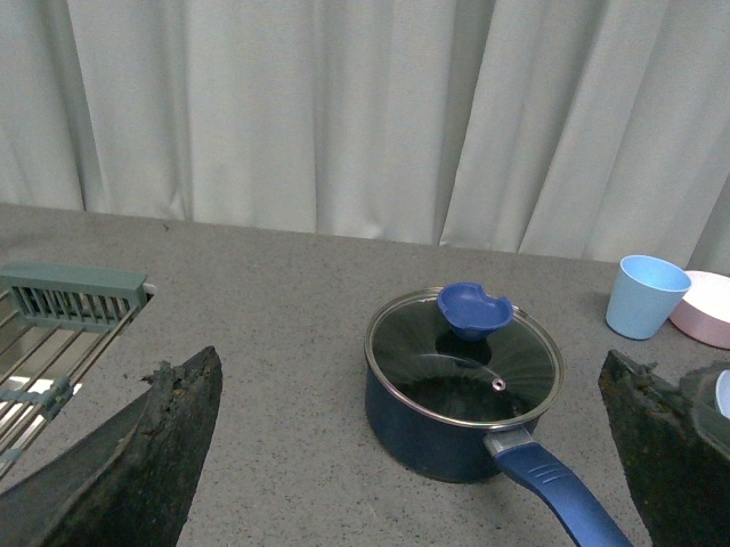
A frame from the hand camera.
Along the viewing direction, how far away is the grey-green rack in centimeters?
60.7
